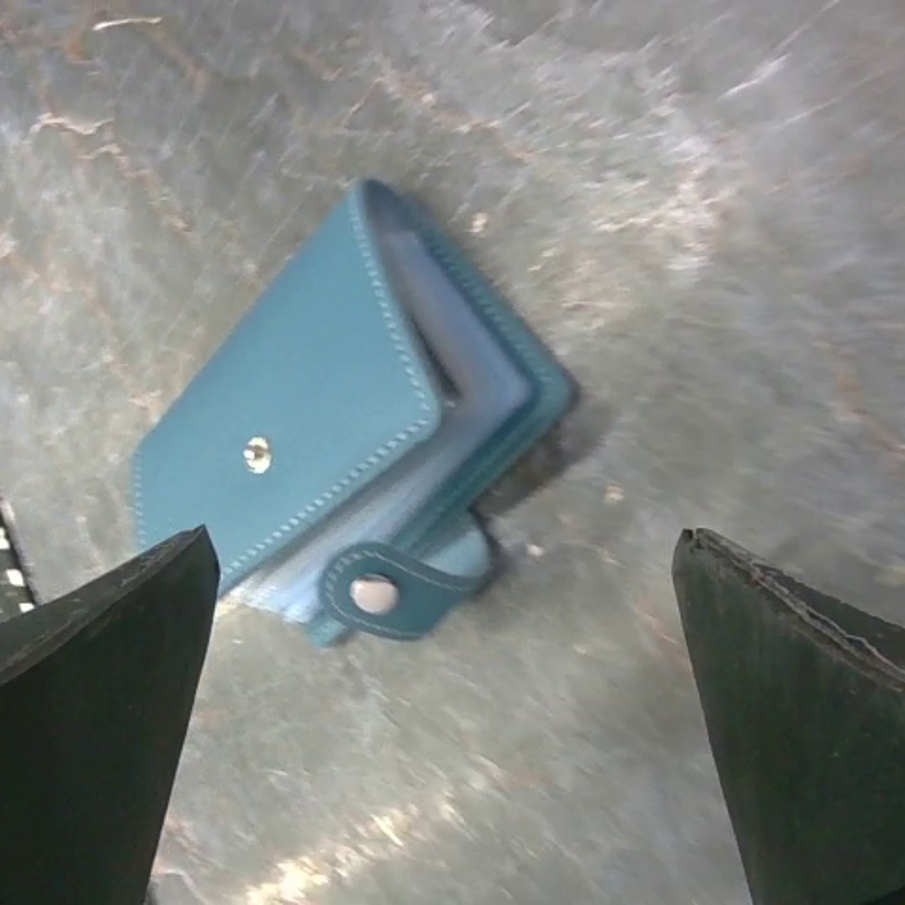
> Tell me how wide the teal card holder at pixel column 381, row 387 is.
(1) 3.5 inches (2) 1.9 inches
1
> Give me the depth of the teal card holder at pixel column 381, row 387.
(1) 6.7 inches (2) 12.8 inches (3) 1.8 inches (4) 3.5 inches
1
